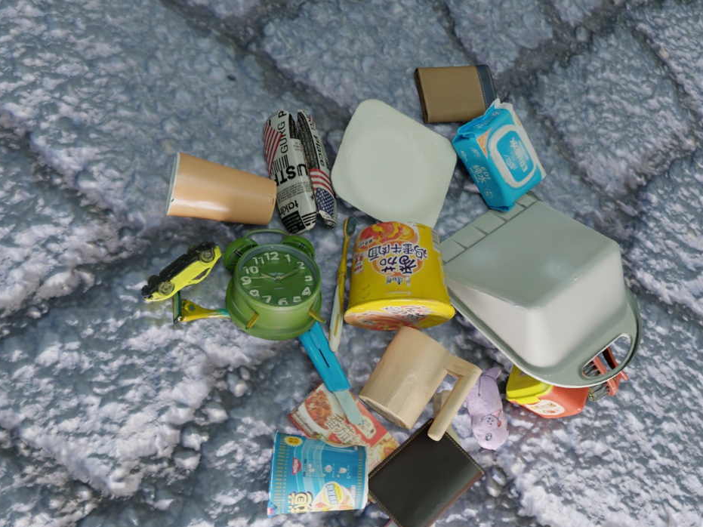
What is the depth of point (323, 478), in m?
0.749
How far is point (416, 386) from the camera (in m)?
0.822
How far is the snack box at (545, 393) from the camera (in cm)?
93.3
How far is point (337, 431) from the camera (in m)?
0.853
